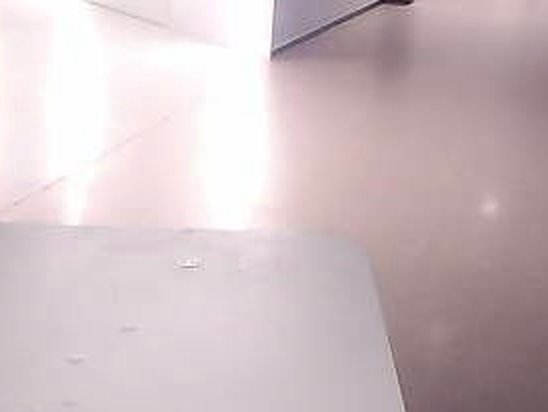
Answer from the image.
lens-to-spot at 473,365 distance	2.16 m.
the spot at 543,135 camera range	4.18 m.
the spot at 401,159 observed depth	3.68 m.
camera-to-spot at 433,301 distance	2.46 m.
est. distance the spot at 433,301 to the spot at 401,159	1.30 m.
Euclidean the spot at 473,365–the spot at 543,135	2.26 m.
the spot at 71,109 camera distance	3.97 m.
